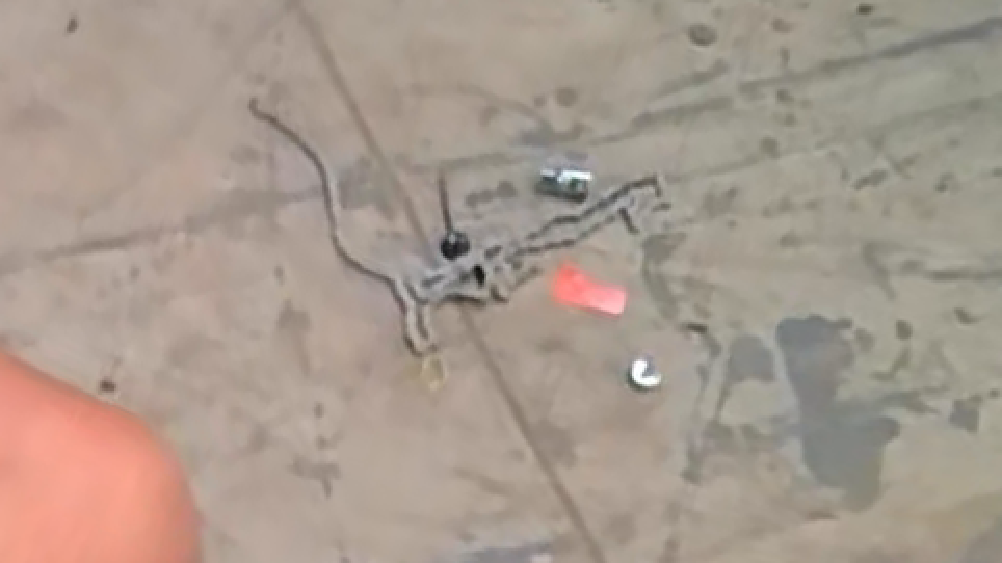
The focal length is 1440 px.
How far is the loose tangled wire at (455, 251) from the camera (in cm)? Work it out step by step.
Edges: (246, 109), (664, 189)
True span ≈ 31.4 cm
Span in pixels = √((664 − 246)² + (189 − 109)²) = 426 px
Distance from the camera = focal length × true span / span in pixels = 1440 × 31.4 / 426 = 106.1 cm
